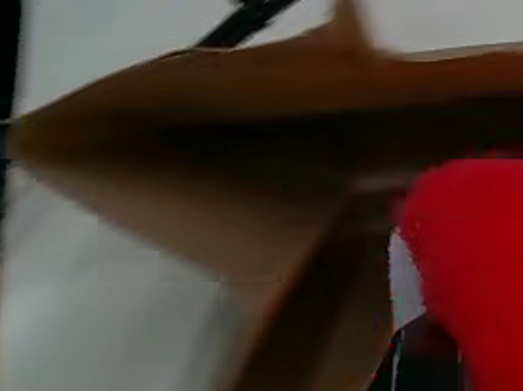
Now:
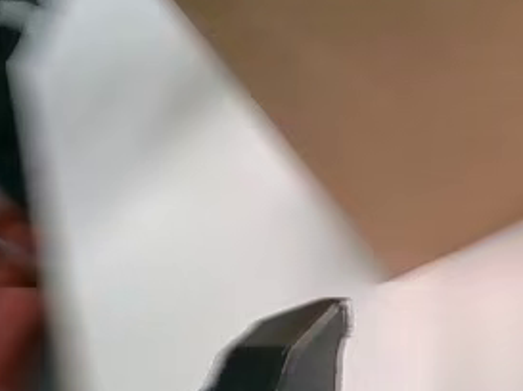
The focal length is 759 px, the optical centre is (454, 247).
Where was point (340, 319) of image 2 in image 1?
on the gripper
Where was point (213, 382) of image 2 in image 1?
on the gripper
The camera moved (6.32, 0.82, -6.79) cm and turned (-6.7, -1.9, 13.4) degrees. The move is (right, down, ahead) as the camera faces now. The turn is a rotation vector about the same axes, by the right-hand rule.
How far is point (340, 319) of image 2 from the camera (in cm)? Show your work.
In image 1: it moves with the camera, so can't triangulate
Depth ~ 9.7 cm
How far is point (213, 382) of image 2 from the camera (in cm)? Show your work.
In image 1: it moves with the camera, so can't triangulate
Depth ~ 7.2 cm
